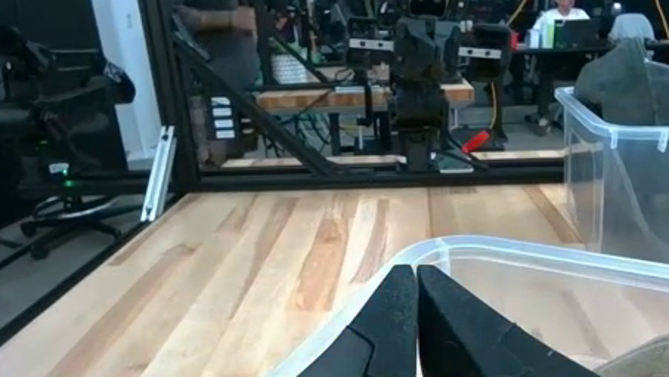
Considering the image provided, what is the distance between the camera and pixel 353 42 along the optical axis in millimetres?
543

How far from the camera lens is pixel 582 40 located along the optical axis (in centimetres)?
423.1

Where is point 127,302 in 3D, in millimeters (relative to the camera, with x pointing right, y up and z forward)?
(-199, -111, 483)

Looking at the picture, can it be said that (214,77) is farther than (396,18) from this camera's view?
Yes

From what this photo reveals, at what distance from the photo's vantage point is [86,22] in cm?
331.1

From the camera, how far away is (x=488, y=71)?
1.849ft

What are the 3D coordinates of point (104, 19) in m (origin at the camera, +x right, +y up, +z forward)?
(-1.519, 1.115, 3.400)

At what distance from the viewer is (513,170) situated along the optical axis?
721mm

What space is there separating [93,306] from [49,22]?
3.15 m

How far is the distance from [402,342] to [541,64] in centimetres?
498.5

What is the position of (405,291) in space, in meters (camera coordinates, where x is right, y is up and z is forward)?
(0.013, -0.019, 0.088)

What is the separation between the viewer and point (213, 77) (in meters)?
0.74

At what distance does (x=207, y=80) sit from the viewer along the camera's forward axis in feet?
2.43

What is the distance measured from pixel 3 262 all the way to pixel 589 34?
468.1cm

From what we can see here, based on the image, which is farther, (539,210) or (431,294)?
(539,210)

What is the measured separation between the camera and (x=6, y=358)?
41.1 centimetres

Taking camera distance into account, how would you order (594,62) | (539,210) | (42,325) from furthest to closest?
1. (539,210)
2. (594,62)
3. (42,325)

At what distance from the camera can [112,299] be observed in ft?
1.60

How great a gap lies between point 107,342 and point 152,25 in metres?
0.46

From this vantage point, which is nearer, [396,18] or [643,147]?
[643,147]

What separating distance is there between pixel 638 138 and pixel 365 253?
11.50 inches

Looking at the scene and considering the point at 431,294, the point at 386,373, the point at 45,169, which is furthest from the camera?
the point at 45,169

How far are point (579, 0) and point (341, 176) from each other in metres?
4.48
